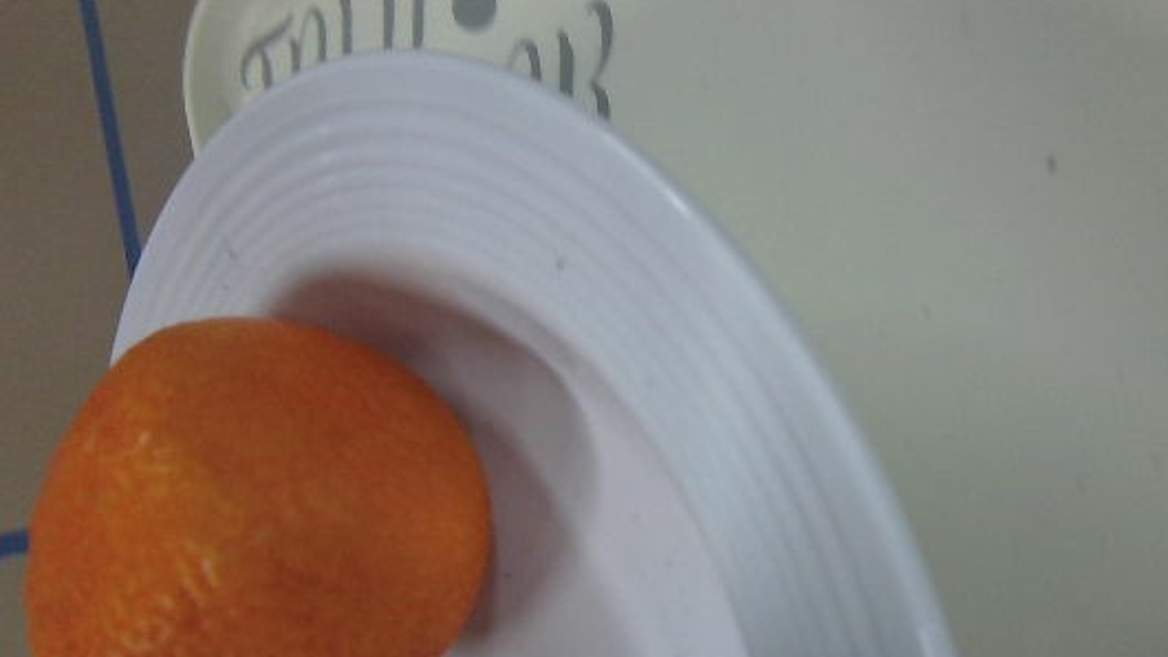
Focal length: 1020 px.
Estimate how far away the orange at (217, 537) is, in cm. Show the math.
Real span ≈ 6.9 cm
Edges: (48, 470), (457, 634)
Apparent span = √((457 − 48)² + (634 − 470)²) = 441 px
Distance = focal length × real span ÷ apparent span = 1020 × 6.9 ÷ 441 = 16.0 cm
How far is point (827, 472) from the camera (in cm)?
11.4
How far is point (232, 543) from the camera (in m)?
0.147
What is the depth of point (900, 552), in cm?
11.1
